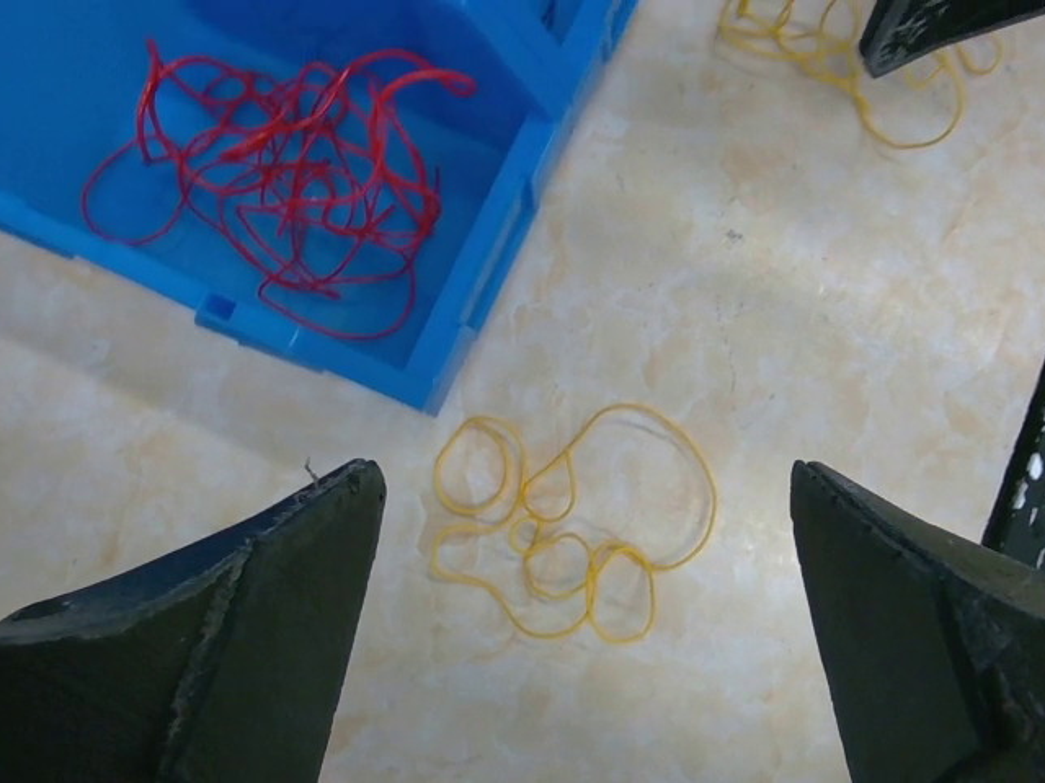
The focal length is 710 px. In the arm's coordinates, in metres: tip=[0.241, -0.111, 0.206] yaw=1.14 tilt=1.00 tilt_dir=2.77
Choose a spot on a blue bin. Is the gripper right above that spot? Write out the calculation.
Blue bin: at (12, 77)
Spot straight below the gripper: (623, 484)
Offset right in the image ≈ -0.258 m
Offset up in the image ≈ 0.174 m
Image right, in the arm's axes = (cos(yaw), sin(yaw)) = (cos(1.14), sin(1.14)) = (0.418, 0.909)
Image up, in the arm's axes = (-sin(yaw), cos(yaw)) = (-0.909, 0.418)
Move = offset right · image right + offset up · image up = -0.258 · (0.418, 0.909) + 0.174 · (-0.909, 0.418) = (-0.266, -0.162) m
Target = tip + move = (0.241, -0.111) + (-0.266, -0.162) = (-0.025, -0.273) m
Distance to move = √((-0.266)² + (-0.162)²) = 0.311 m
Lined up (within 0.02 m)? 0.311 ≥ 0.02, so no
